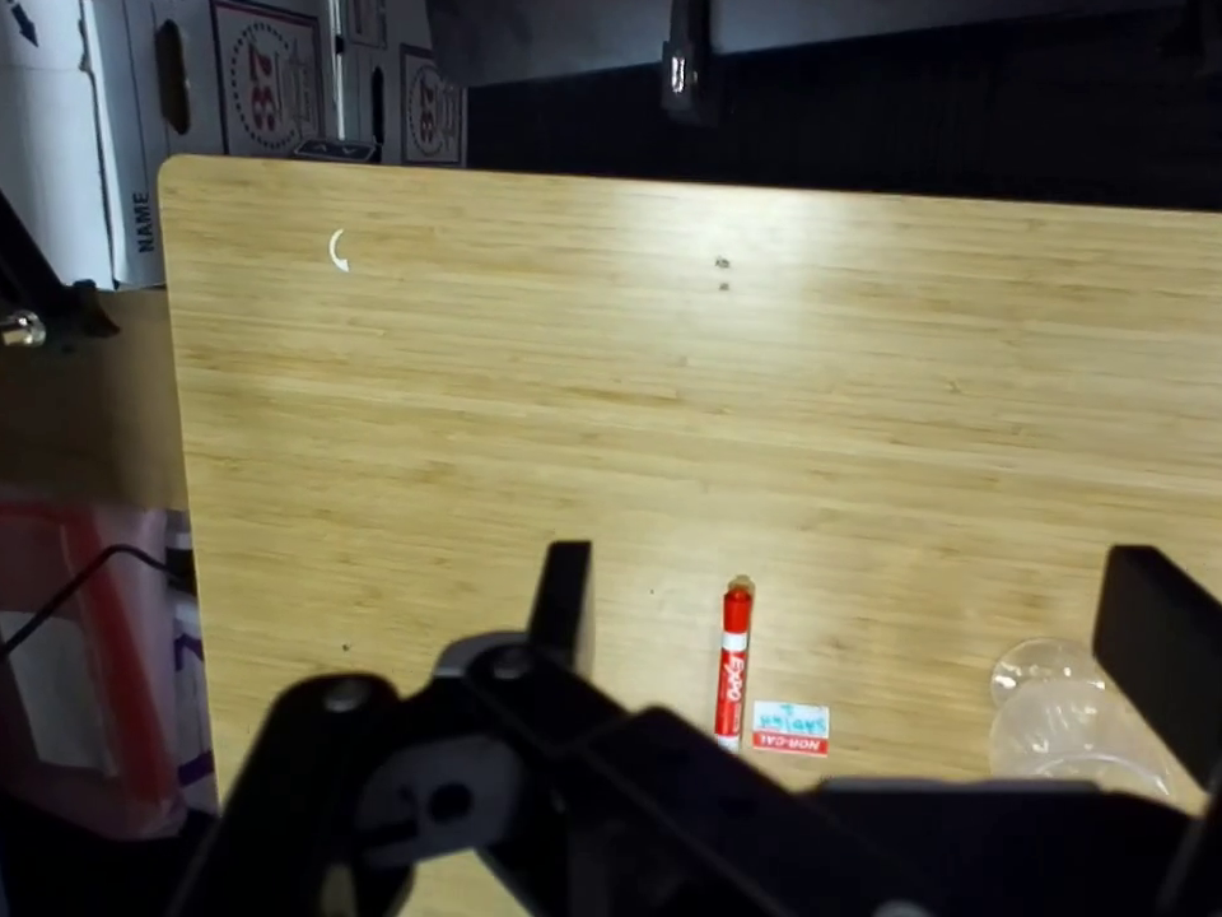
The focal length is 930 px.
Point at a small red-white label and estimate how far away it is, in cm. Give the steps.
Location: (791, 729)
Edges: (751, 724), (829, 732)
Apparent span = sqrt((829 - 751)^2 + (732 - 724)^2) = 78 px
Real span: about 5.3 cm
Distance from the camera = focal length * real span / apparent span = 930 * 5.3 / 78 = 63.2 cm
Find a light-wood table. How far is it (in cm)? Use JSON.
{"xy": [754, 420], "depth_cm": 58.0}
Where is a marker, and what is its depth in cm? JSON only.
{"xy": [733, 675], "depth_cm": 61.4}
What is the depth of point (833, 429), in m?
0.57
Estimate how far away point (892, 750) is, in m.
0.63
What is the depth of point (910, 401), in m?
0.55
